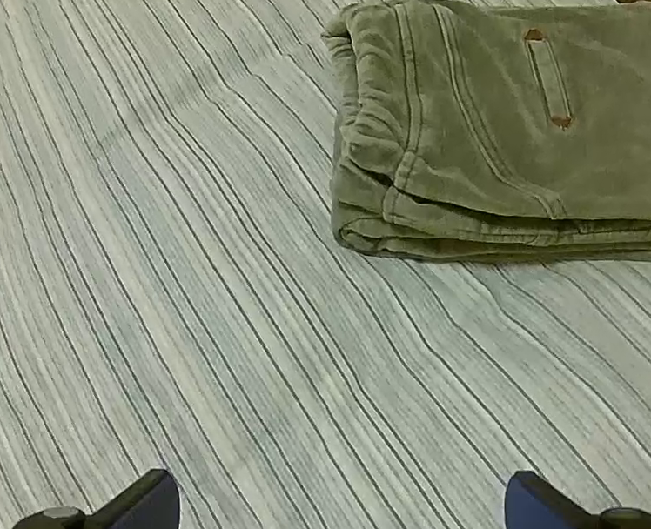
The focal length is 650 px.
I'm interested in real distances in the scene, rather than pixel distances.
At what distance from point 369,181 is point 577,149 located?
143 millimetres

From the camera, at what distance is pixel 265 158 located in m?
0.470

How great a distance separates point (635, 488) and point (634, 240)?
16.2cm

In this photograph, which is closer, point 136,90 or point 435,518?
point 435,518

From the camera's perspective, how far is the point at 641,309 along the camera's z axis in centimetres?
38.0

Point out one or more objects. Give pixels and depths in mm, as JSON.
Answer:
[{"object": "bed", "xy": [23, 222], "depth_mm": 476}]

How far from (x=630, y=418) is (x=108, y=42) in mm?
527

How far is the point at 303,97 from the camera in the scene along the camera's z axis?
1.631ft

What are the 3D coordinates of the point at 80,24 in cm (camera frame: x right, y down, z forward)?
(-24.0, -24.0, 57.7)

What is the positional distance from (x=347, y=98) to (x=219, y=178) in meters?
0.108

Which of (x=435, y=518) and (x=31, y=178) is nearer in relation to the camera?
(x=435, y=518)

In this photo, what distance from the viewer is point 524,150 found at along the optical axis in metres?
0.409

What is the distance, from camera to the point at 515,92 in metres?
0.433

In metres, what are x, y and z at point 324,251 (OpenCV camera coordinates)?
(-0.001, -0.009, 0.429)

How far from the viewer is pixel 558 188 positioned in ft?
1.285

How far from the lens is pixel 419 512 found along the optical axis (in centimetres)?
34.0

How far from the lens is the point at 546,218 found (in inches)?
15.43
